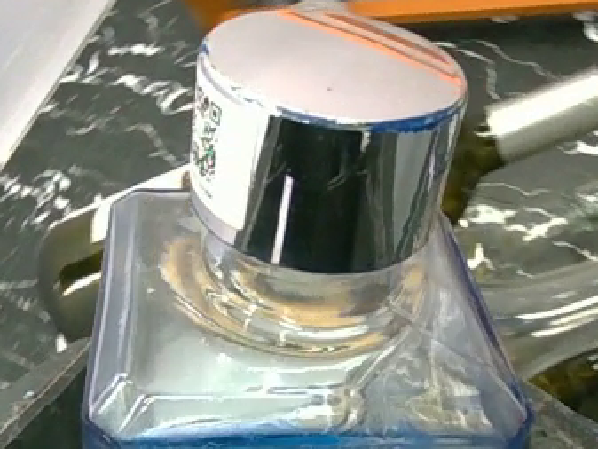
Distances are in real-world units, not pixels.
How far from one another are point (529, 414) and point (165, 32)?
2.073 feet

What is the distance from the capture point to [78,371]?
4.81 inches

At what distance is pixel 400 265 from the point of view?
10.3cm

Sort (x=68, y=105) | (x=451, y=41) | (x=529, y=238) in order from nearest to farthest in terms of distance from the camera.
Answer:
(x=529, y=238) → (x=451, y=41) → (x=68, y=105)

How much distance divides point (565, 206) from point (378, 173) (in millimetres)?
418

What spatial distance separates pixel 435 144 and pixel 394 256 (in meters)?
0.016

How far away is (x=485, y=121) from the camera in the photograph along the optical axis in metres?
0.346

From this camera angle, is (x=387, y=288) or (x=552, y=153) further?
(x=552, y=153)

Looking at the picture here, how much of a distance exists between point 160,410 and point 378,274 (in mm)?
33

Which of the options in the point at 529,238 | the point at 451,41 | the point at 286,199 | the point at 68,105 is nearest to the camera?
the point at 286,199

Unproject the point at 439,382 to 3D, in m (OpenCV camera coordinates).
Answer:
(0.018, 0.021, 0.100)

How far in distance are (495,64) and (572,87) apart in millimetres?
215

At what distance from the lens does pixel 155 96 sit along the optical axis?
25.78 inches

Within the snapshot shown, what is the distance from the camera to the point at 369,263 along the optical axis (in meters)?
0.100

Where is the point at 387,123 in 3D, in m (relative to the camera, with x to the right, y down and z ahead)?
(0.010, -0.012, 0.089)

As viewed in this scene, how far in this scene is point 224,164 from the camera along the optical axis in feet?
0.313

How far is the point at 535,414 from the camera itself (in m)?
0.107

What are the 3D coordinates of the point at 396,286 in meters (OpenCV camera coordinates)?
(0.013, 0.009, 0.105)

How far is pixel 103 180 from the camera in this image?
632 millimetres

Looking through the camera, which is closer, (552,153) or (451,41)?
(552,153)

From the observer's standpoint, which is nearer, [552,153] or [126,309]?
[126,309]

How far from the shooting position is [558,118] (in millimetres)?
340

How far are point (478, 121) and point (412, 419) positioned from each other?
270 millimetres
